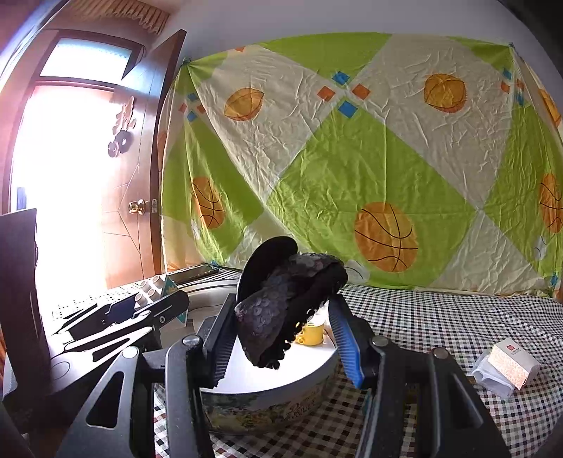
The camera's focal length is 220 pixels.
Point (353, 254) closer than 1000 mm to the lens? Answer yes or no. yes
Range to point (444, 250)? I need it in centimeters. 39.7 cm
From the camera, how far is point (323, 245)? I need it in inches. 20.9 in
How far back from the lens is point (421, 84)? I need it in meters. 0.344 m
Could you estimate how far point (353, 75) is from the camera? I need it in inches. 16.2 in
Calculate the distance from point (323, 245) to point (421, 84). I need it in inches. 19.9 in
